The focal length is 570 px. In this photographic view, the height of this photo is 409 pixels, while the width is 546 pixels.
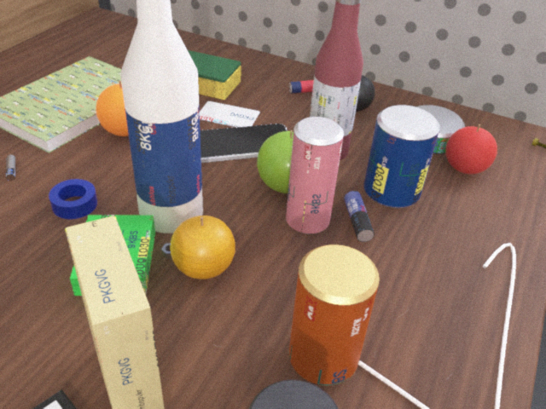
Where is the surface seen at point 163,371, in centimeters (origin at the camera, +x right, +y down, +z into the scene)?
(-10.1, 15.3, 52.1)

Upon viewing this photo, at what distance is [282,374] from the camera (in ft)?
1.720

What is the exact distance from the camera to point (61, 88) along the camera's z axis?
85.9 centimetres

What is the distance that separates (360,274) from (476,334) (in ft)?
0.623

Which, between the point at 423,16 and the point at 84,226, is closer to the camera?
the point at 84,226

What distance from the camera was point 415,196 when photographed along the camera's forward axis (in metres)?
0.707

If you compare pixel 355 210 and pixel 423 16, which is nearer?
pixel 355 210

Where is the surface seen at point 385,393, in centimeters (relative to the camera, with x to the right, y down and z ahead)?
(10.2, 17.2, 51.5)

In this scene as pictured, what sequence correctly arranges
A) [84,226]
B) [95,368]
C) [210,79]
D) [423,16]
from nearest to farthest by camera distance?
[84,226]
[95,368]
[210,79]
[423,16]

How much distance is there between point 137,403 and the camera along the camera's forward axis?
43.7 cm

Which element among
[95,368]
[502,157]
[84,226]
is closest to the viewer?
[84,226]

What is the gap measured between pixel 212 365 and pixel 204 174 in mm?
293

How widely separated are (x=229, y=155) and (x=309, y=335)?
354mm

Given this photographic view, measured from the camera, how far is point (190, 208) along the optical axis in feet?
2.132

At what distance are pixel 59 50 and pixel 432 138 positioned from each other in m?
0.684

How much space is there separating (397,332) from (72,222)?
38.7 cm

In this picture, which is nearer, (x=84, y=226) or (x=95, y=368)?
(x=84, y=226)

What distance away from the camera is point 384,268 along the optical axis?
63.4 cm

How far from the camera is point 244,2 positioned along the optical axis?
3.524 ft

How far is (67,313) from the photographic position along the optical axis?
56.4 cm

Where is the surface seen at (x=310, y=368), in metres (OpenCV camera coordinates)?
(0.033, 0.146, 0.502)

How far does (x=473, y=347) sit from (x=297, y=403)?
26.1 cm

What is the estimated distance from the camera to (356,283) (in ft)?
1.481
